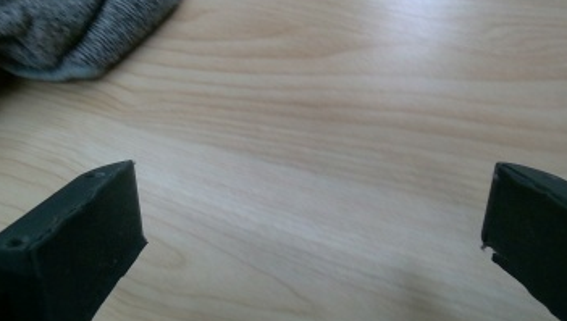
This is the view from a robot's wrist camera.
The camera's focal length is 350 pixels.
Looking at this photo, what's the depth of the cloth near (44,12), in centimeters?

around 15.4 cm

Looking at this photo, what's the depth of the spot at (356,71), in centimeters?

around 16.8 cm

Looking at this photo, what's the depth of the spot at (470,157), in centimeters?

around 14.3 cm

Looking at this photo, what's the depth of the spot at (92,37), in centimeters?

around 16.4 cm

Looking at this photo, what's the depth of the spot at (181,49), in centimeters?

around 18.2 cm

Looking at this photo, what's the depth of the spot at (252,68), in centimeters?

around 17.3 cm

